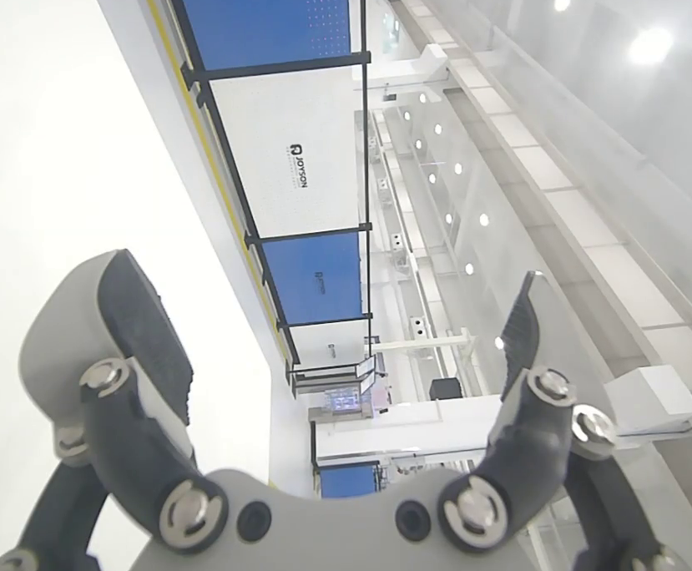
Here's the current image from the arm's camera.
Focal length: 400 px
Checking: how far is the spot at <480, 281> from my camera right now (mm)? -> 5611 millimetres
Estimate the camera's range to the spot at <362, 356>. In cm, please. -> 455.9 centimetres
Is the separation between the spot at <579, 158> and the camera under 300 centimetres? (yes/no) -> no
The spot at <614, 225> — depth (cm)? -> 377.8 centimetres
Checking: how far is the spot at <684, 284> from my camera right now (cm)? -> 333.2 centimetres
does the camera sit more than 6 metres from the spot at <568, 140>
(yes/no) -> no
